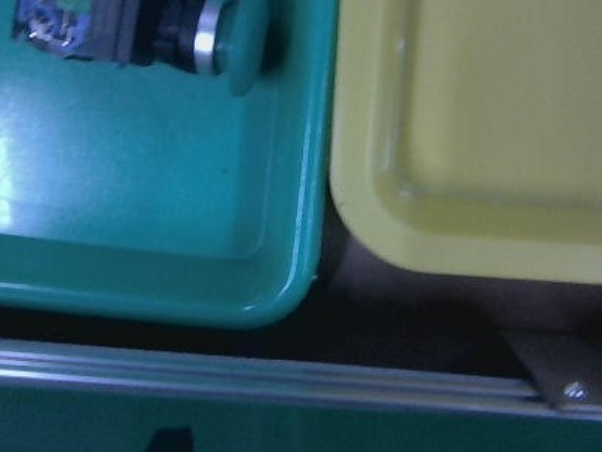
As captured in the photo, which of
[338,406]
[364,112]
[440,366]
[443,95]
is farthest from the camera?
[440,366]

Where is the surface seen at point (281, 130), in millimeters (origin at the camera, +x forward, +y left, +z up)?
(254, 7, 35)

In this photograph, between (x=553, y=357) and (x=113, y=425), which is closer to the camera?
(x=113, y=425)

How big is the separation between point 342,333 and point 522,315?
0.240 ft

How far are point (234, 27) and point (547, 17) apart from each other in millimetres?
116

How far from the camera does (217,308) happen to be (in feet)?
0.830

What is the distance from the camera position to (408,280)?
10.84 inches

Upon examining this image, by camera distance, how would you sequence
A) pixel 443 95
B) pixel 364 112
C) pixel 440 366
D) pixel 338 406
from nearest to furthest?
1. pixel 338 406
2. pixel 364 112
3. pixel 443 95
4. pixel 440 366

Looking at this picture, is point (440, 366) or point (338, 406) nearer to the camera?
point (338, 406)

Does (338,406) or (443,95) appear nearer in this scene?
(338,406)

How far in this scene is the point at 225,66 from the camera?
0.230m

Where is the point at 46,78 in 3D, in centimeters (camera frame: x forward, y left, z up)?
(26.1, 9.4, 5.5)

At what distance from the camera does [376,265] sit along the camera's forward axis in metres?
0.274

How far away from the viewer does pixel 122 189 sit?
269mm

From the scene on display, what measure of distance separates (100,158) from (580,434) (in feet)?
0.635

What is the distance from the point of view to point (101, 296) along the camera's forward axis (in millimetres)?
254

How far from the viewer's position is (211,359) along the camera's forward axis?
23.2 centimetres

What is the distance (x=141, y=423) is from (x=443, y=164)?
0.139 meters

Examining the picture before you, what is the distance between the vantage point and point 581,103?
0.254 metres

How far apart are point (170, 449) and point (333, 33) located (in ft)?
0.482

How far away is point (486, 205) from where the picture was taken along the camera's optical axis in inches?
10.24

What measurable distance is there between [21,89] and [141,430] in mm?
134

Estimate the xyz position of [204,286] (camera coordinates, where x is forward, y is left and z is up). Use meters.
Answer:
(0.261, 0.036, -0.022)
